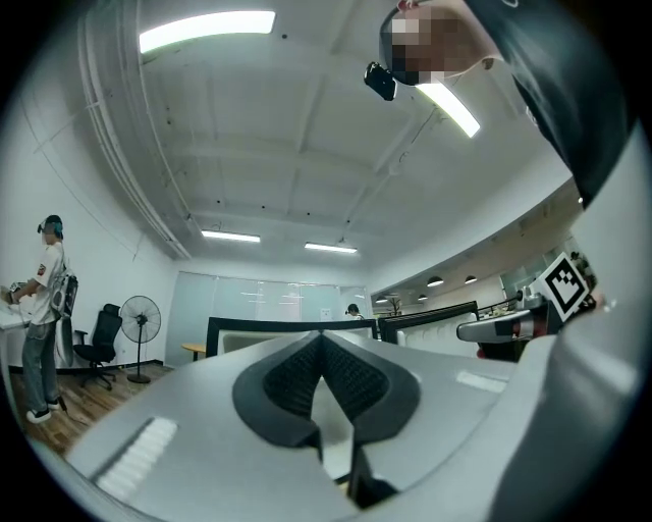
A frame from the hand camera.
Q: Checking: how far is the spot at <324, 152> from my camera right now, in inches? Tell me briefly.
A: Relative to the camera, the spot at <324, 152> sits at a depth of 98 in.
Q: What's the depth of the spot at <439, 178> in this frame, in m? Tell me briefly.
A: The range from the camera to the spot at <439, 178> is 2.75 m.
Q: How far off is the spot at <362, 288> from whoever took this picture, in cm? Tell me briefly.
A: In this image, the depth of the spot at <362, 288> is roughly 535 cm.
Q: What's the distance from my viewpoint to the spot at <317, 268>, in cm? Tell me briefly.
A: From the viewpoint of this photo, the spot at <317, 268> is 508 cm away.
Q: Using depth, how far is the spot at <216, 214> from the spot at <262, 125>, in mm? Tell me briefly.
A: Measured in 3D, the distance from the spot at <216, 214> to the spot at <262, 125> is 2524 mm.
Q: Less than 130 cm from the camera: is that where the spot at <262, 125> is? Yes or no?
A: No.
